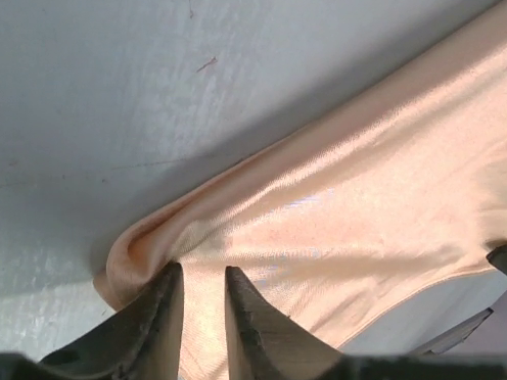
viewer distance to the cloth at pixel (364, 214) = 20.3 centimetres.
the cloth left-right relation to gripper = Right.
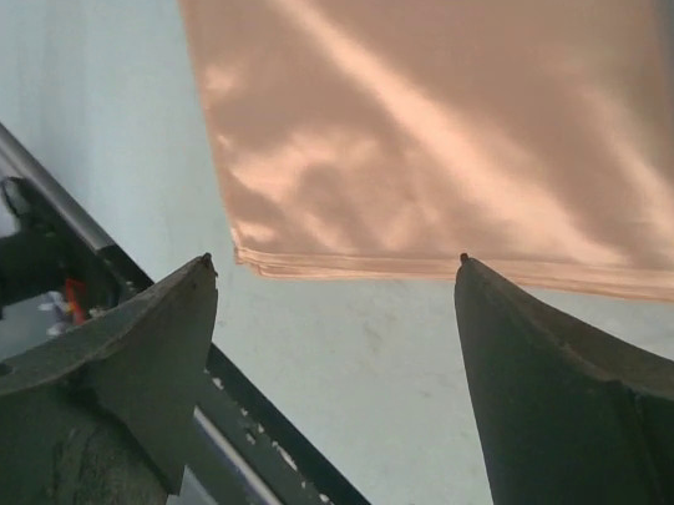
viewer distance to the cloth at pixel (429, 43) = 22.5 centimetres.
the cloth left-right relation to gripper = Right.
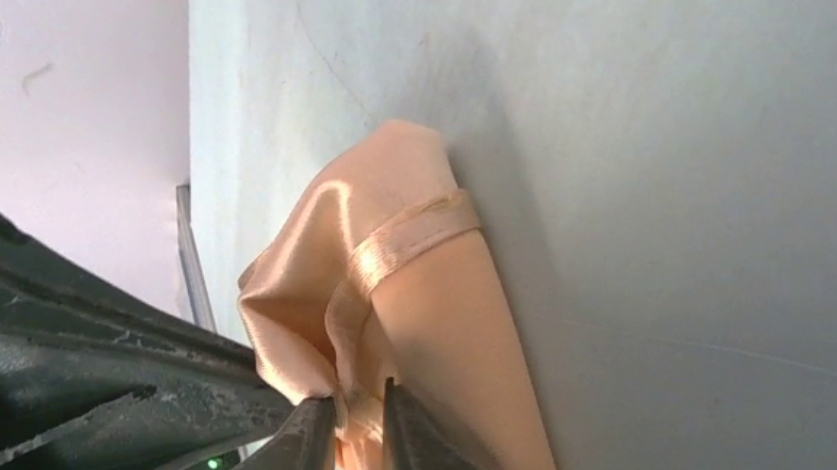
viewer distance to the cloth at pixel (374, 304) = 12.1 centimetres.
